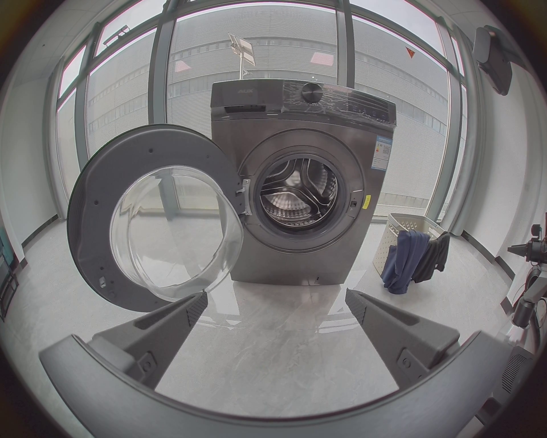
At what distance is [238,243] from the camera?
0.359 m

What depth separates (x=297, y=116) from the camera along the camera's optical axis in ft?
1.190

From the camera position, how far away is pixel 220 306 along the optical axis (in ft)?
1.950

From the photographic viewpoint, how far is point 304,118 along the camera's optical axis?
1.194ft

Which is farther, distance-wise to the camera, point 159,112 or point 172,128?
point 159,112

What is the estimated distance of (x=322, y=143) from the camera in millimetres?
402

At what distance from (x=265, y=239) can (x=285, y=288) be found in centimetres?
31.2

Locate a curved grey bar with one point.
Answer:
(256, 419)

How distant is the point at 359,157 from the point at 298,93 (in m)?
0.262

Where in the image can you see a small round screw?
(146,360)

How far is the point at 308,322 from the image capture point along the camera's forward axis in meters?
0.546

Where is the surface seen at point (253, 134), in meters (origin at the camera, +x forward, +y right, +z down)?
(0.396, -0.057, -0.245)

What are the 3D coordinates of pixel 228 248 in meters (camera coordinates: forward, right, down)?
(0.369, -0.114, 0.076)

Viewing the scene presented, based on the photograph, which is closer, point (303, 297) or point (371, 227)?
point (303, 297)

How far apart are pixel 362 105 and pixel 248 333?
0.887 metres

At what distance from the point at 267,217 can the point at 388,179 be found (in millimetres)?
1376

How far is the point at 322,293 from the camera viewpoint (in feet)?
2.226

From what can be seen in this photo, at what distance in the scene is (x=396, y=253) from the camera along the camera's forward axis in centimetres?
61.3

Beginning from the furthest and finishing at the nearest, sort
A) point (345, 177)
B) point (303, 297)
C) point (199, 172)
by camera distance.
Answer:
point (303, 297)
point (345, 177)
point (199, 172)
